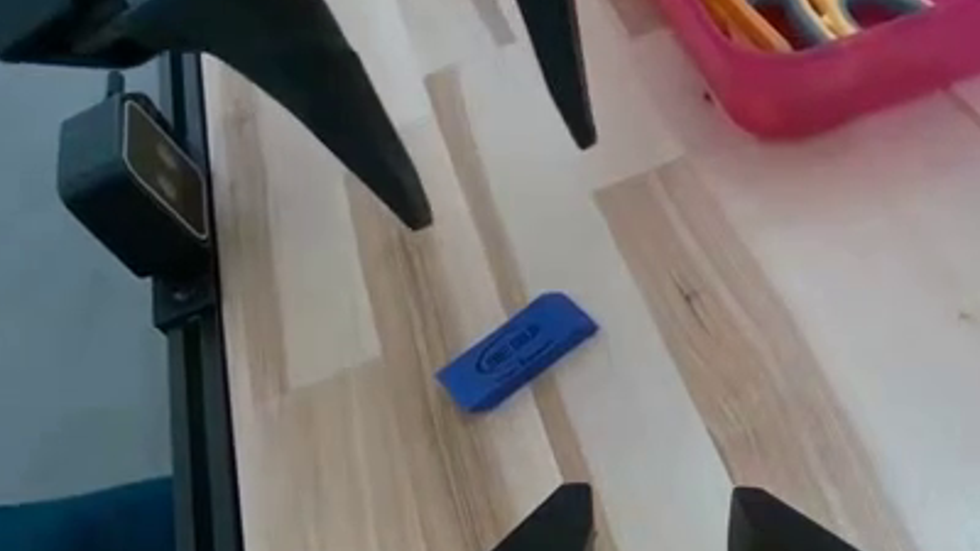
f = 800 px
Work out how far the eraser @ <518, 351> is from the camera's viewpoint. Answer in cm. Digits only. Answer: 25.2
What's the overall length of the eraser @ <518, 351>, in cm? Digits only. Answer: 5.0
